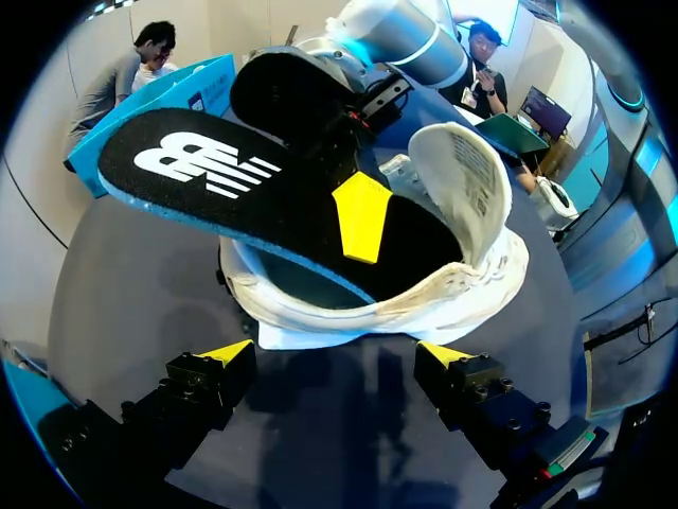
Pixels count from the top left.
Between the spot at pixel [452, 378] and the insole near [243, 185], the distance is 10.7 cm.
The spot at pixel [368, 338] lies at roughly 18.7 cm from the camera.
Going straight from the spot at pixel [435, 341] to the spot at pixel [281, 428] covers 15.4 cm.
The estimated depth of the insole near [243, 185] from the camera is 7.3 cm.
